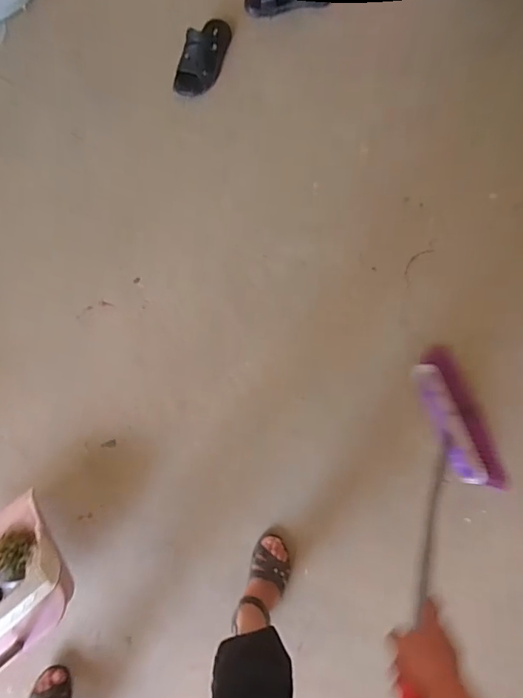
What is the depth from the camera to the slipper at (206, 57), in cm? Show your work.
Edge pixels: (213, 19), (192, 97)
True size across the line of sight ~ 23.6 cm
Size in pixels = sqrt((213 - 192)**2 + (97 - 19)**2) = 81 px
Focal length ~ 450 px
Depth = focal length * true size / size in pixels = 450 * 23.6 / 81 = 131.1 cm
